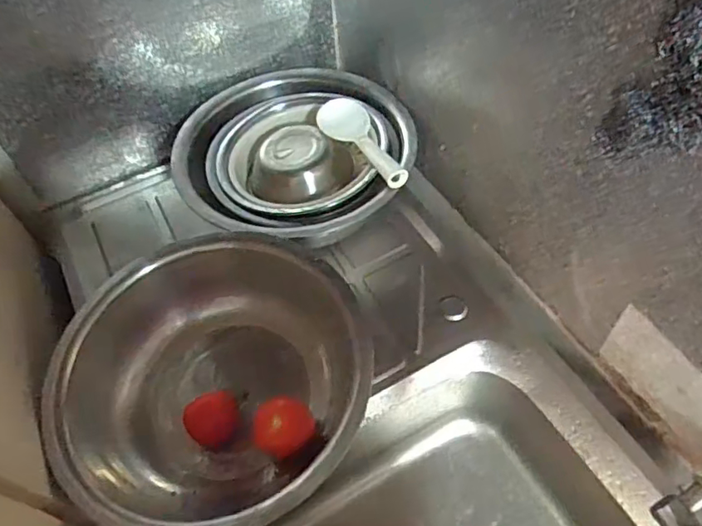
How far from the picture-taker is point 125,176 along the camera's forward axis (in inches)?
34.45

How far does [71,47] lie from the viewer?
710 millimetres

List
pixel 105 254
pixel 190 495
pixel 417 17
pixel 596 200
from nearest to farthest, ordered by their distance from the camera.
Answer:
pixel 596 200, pixel 190 495, pixel 417 17, pixel 105 254

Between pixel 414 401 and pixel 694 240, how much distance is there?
13.76 inches

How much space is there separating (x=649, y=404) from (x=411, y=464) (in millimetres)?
321

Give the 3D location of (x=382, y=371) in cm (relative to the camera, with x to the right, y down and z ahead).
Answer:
(4.0, 13.8, 68.3)

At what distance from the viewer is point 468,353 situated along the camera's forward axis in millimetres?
661

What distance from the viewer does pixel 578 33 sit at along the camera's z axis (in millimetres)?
453

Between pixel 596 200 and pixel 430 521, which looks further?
pixel 430 521

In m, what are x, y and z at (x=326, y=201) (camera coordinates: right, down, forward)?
(-0.033, -0.082, 0.714)

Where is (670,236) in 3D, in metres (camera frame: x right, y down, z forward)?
(0.272, -0.022, 0.456)

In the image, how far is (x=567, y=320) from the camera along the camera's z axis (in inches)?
26.00

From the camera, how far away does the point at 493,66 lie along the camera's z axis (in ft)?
1.874

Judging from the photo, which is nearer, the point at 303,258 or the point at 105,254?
the point at 303,258

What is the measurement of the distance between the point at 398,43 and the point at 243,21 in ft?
0.806

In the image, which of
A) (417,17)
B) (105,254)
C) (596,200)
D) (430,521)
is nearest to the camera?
(596,200)

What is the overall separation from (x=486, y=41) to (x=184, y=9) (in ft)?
1.424

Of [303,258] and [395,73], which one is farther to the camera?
[395,73]

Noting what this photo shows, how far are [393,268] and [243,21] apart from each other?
1.418ft

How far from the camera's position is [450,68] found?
0.647m

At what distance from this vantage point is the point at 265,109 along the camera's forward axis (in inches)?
31.83

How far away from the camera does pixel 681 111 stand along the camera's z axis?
368 mm

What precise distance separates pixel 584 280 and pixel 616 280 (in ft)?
0.156
